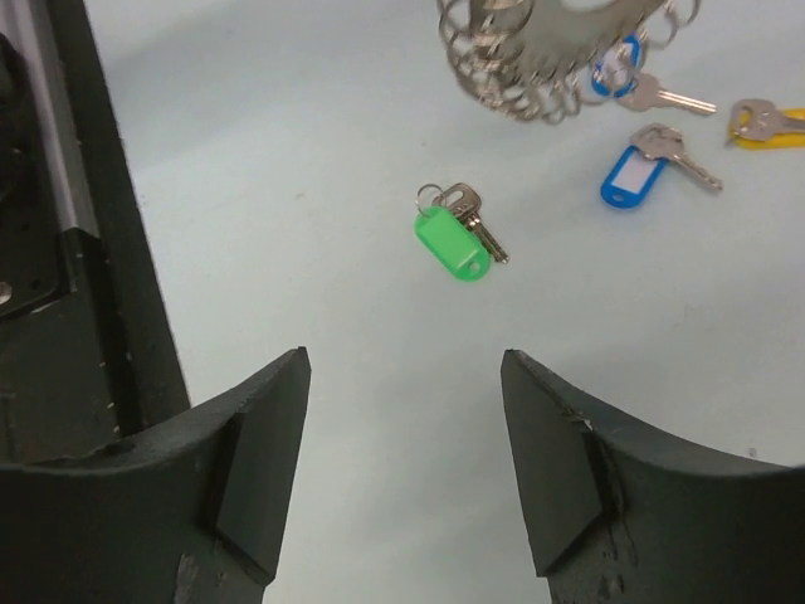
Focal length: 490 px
The blue-tagged key located at (610, 68) would fall on which page of a book spread, right or left, if the image is printed as-is?

right

If I tell a helper to swap the yellow-tagged key located at (761, 126) with the blue tag located at (633, 176), in which direction would they carry the yellow-tagged key located at (761, 126) across the image, right or left?

left

Suppose someone mistakenly exchanged the positions of the yellow-tagged key located at (761, 126) and the green tag located at (457, 248). Would the yellow-tagged key located at (761, 126) end up on the right or left of the green tag located at (457, 248) from this camera's view?

left

Working left-to-right across the frame, which of the green tag located at (457, 248) and the blue-tagged key located at (610, 68) gets handled last, the blue-tagged key located at (610, 68) or the green tag located at (457, 248)?

the blue-tagged key

